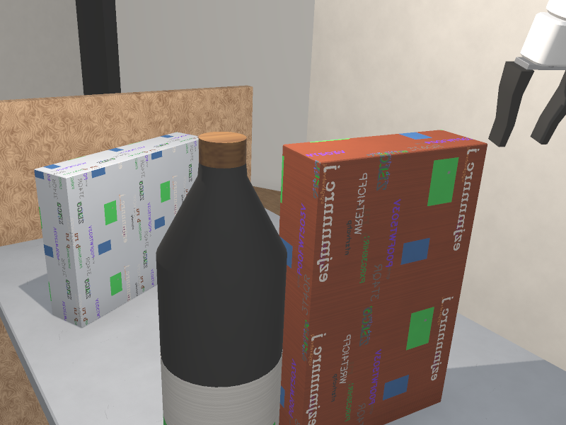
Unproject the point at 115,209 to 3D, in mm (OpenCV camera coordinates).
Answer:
(-212, -4, 688)

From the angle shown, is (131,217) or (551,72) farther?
(551,72)

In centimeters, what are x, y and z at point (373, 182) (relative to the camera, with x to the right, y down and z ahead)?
(7.2, -2.4, 43.1)

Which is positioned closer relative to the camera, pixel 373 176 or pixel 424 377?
pixel 373 176

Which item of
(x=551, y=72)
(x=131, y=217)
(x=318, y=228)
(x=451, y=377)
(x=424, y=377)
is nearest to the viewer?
(x=318, y=228)

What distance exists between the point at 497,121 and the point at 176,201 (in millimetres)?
443

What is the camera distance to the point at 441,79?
91.6 cm

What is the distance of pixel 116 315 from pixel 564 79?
607 millimetres

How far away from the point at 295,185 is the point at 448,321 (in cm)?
22.6

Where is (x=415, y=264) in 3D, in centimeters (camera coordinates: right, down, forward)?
(11.9, 4.7, 48.8)

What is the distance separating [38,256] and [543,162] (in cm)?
78.4

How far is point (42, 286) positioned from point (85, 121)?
290 millimetres

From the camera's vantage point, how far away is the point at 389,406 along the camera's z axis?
540 mm

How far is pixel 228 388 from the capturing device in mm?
357

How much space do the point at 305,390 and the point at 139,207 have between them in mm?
366

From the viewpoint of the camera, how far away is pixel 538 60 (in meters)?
0.535

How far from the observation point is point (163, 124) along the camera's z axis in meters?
0.993

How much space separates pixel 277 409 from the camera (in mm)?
403

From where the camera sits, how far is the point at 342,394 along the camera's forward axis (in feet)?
1.637

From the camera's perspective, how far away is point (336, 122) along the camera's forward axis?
1145 millimetres

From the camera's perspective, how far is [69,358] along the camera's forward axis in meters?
0.627

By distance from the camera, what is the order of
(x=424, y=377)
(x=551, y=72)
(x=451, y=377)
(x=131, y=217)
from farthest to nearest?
(x=551, y=72)
(x=131, y=217)
(x=451, y=377)
(x=424, y=377)
